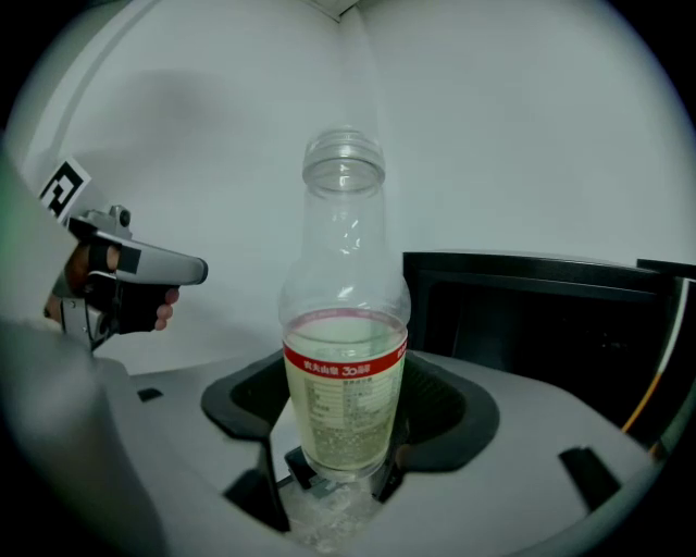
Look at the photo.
Q1. What is the distance between the camera and the surface at (x=260, y=326)? A rough figure will do.
A1. ~400 millimeters

Q2. need distance the surface at (x=241, y=217) to the surface at (x=269, y=192)
A rough figure will do.
A2. ~102 millimeters

Q3. Find the depth of the surface at (x=269, y=192). A rough figure will do.
A3. ~389 millimeters

